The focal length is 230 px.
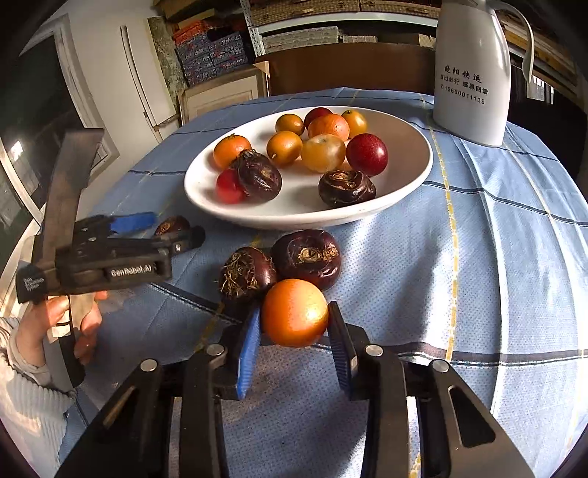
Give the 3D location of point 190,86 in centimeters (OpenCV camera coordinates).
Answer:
(-71.0, -111.1, 111.1)

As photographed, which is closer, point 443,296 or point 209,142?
point 443,296

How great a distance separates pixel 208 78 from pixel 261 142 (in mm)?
1331

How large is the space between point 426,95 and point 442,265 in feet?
1.658

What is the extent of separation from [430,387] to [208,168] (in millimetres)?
275

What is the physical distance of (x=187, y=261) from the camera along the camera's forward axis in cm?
18.2

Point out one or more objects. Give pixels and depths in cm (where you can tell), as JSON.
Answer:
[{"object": "orange", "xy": [295, 313], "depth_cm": 10.3}, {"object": "white plate", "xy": [412, 173]}]

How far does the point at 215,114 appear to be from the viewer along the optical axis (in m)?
0.512

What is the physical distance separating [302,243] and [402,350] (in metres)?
0.088

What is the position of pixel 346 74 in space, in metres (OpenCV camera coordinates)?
(0.240, -0.831, 0.813)

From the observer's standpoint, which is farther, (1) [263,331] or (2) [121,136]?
(2) [121,136]

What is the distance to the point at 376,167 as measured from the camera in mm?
179

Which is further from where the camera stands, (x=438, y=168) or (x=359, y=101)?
(x=359, y=101)

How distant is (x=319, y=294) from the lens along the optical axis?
4.48 inches

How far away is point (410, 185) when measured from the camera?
0.134 metres

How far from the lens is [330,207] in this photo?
17.2 centimetres

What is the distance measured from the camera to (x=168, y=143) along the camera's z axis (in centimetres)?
43.7

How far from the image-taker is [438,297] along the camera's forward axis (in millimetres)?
120
